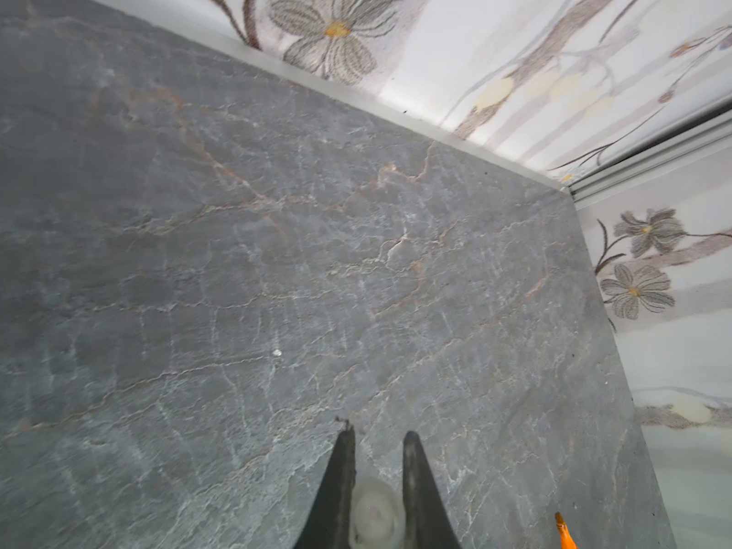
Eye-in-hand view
(1) Range to the whitish pen cap at (374, 515), in cm?
Solution: 6.6 cm
(2) Compute the depth of the surface at (515, 37) in camera coordinates. Measure in cm.
Solution: 29.4 cm
(3) Depth check: is the surface at (449, 429) in front of the surface at (269, 268) from the camera's point of view? Write 1 for yes and 0 for no.
Solution: 0
(4) Along the camera's optical axis, how much farther is the surface at (433, 167) than the surface at (229, 73), in cm?
Solution: 11.3 cm
